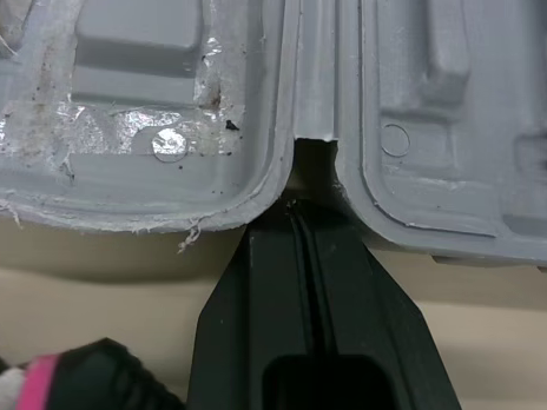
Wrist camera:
Q: What's the distance between point column 415, row 110 and point column 307, row 256 (m)?
A: around 0.047 meters
Q: How far off is point column 130, row 370 from whoever took this picture (m)?
A: around 0.076 meters
Q: Range to point column 307, row 256 (m)?
A: around 0.075 meters
Q: what is distance of point column 399, row 132 to the camera
Give it in m.
A: around 0.100 meters
Q: How far would I have to move to get from point column 232, row 8 to point column 111, row 192 in a straight line (m)?
A: around 0.050 meters
Q: what is distance of point column 415, row 110 to the camera
Give it in m.
A: around 0.102 meters
